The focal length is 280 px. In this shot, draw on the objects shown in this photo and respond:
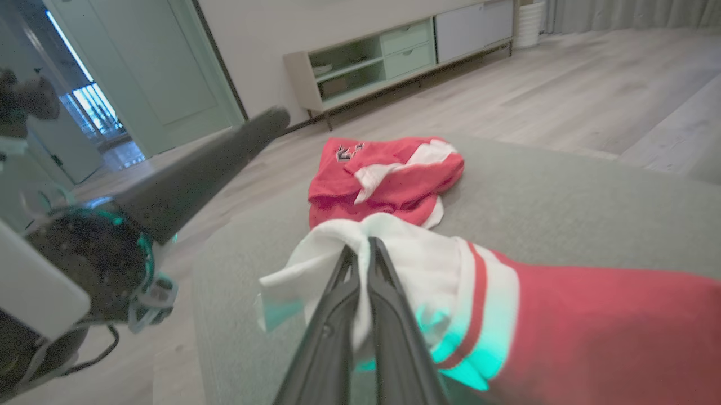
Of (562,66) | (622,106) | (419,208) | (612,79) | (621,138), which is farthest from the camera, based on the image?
(562,66)

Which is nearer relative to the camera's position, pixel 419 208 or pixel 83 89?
pixel 419 208

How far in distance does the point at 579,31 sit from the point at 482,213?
12.535ft

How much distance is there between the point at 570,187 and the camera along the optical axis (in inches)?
11.10

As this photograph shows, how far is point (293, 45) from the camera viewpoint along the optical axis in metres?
1.880

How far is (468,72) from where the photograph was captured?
233.3cm

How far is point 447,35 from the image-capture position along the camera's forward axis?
202.3 cm

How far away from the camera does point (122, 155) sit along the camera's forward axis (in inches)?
104.01

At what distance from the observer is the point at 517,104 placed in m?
1.516

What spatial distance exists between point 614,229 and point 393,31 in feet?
6.781

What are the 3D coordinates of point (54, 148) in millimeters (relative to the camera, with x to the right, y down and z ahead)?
(-2543, -633, 2173)

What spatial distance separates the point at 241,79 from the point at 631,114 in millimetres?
2126

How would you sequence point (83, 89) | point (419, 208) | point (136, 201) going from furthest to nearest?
point (83, 89), point (419, 208), point (136, 201)

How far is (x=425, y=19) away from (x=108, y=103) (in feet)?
8.416

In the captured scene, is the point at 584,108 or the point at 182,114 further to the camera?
the point at 182,114

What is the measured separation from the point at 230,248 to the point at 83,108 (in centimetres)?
326.7

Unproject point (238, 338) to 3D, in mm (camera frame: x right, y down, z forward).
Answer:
(-110, 103, 249)

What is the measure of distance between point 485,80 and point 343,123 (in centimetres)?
111.2

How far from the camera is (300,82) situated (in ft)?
6.110

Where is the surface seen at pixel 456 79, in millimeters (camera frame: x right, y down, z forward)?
(781, -1195, 2249)

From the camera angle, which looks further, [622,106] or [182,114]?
[182,114]

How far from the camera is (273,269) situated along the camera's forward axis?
0.308 metres

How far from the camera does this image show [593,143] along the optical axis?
3.397 ft
